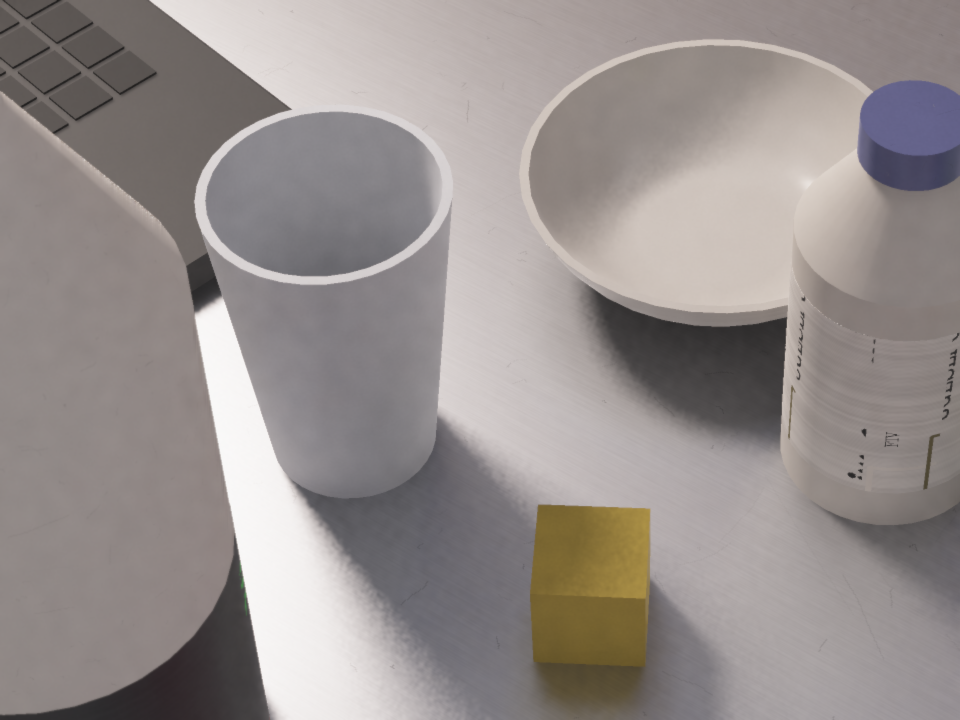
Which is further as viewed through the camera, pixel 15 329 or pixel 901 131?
pixel 901 131

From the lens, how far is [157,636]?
0.553 m

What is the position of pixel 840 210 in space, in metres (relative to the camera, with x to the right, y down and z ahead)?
(0.099, -0.041, 0.709)

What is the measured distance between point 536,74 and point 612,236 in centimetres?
9.0

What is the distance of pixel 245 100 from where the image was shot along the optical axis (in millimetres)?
897

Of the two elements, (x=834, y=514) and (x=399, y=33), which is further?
(x=399, y=33)

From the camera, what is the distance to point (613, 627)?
730 millimetres

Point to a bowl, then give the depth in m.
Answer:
(688,174), 0.874 m

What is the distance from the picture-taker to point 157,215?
861 mm

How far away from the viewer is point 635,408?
80.9 cm

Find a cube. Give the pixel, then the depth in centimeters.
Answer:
(590, 585), 72.3 centimeters

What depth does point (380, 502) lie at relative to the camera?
0.788 metres

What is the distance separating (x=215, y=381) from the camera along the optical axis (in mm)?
825

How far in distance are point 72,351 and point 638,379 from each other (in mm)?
346

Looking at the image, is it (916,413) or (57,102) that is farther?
(57,102)

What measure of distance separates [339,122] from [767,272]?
0.541ft

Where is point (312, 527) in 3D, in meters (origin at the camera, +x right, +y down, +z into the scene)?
(-0.051, 0.051, 0.783)

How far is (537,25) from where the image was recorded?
93.5cm

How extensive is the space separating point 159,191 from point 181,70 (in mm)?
61
